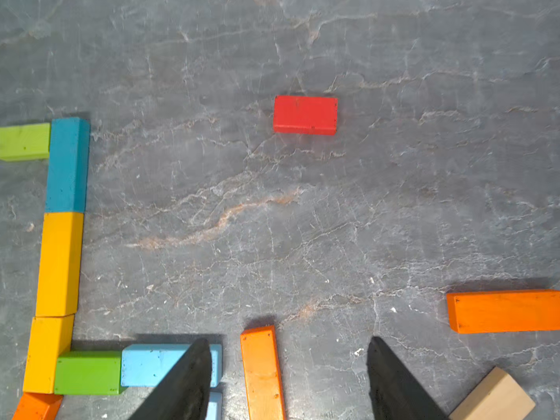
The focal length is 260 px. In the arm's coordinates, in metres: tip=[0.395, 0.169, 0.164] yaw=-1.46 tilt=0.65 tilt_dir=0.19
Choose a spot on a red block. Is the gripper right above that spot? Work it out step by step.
Red block: at (304, 115)
Where the gripper would land: (301, 299)
Error right in the picture ~ 0.003 m
Error up in the picture ~ 0.162 m
Picture right, in the arm's axes = (cos(yaw), sin(yaw)) = (cos(-1.46), sin(-1.46)) = (0.111, -0.994)
Picture up, in the arm's axes = (-sin(yaw), cos(yaw)) = (0.994, 0.111)
Move = error right * picture right + error up * picture up = 0.003 * (0.111, -0.994) + 0.162 * (0.994, 0.111) = (0.161, 0.015) m
New position = tip + move = (0.395, 0.169) + (0.161, 0.015) = (0.556, 0.184) m
Distance to move = sqrt(0.161**2 + 0.015**2) = 0.162 m
Lined up (within 0.02 m)? 0.162 >= 0.02, so no
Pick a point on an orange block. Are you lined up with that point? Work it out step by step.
Orange block: at (263, 388)
Where the gripper would land: (301, 299)
Error right in the picture ~ -0.032 m
Error up in the picture ~ -0.067 m
Picture right, in the arm's axes = (cos(yaw), sin(yaw)) = (cos(-1.46), sin(-1.46)) = (0.111, -0.994)
Picture up, in the arm's axes = (-sin(yaw), cos(yaw)) = (0.994, 0.111)
Move = error right * picture right + error up * picture up = -0.032 * (0.111, -0.994) + (-0.067) * (0.994, 0.111) = (-0.070, 0.024) m
New position = tip + move = (0.395, 0.169) + (-0.070, 0.024) = (0.325, 0.193) m
Distance to move = sqrt((-0.070)**2 + 0.024**2) = 0.074 m
Lined up (within 0.02 m)? 0.074 >= 0.02, so no
